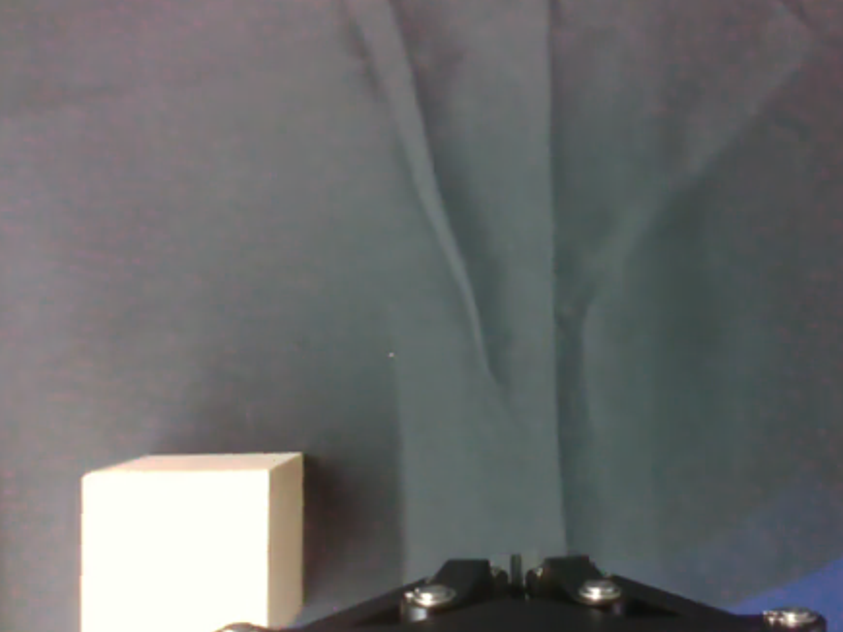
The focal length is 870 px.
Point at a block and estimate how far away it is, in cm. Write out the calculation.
Location: (190, 555)
Edge pixels: (80, 557), (303, 557)
Span in pixels = 303 - 80 = 223 px
Physical span: about 7.7 cm
Depth = focal length * physical span / span in pixels = 870 * 7.7 / 223 = 30.0 cm
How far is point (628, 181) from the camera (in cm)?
36.3
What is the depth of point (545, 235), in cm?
36.0
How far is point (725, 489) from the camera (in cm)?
35.9
